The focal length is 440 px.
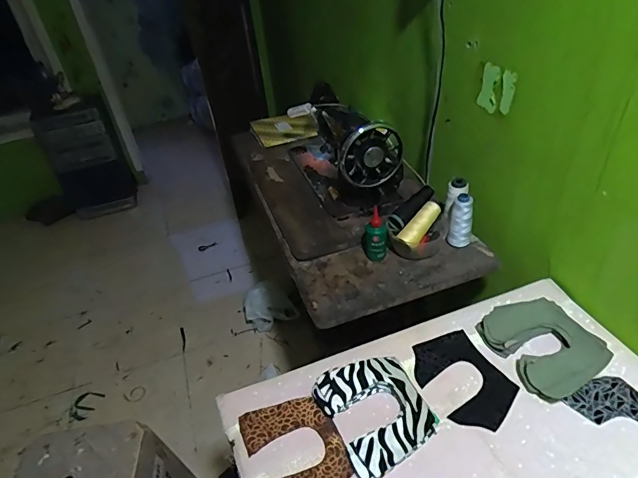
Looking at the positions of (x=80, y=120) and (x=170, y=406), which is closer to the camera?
(x=170, y=406)

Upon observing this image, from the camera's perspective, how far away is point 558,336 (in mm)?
689

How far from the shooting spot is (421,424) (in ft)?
1.96

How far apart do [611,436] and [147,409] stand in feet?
4.58

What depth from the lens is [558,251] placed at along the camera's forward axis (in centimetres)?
77.7

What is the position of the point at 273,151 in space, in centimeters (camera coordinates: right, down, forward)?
(-12.6, -24.5, 123.2)

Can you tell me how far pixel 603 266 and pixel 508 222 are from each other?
205 millimetres

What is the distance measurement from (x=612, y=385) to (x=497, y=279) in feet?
1.13

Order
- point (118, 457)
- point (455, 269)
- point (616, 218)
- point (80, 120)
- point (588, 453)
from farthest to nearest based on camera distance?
point (80, 120) → point (118, 457) → point (455, 269) → point (616, 218) → point (588, 453)

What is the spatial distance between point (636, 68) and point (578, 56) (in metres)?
0.10

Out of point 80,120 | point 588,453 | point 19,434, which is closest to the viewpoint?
point 588,453

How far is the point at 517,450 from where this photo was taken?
0.57 metres

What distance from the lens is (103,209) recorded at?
242.0 cm

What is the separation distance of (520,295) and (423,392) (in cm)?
25.5

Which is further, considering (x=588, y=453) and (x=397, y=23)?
(x=397, y=23)

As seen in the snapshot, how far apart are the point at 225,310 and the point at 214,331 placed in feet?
0.32

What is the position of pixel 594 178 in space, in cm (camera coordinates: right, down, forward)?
(40.6, -8.9, 65.0)

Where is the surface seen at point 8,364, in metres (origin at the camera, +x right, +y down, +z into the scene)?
(-1.165, 0.469, 1.660)

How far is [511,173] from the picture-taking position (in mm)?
839

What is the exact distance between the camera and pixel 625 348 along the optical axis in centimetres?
68.0

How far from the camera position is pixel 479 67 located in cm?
82.7

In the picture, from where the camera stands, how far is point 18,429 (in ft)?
4.81

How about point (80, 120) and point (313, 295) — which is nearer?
point (313, 295)
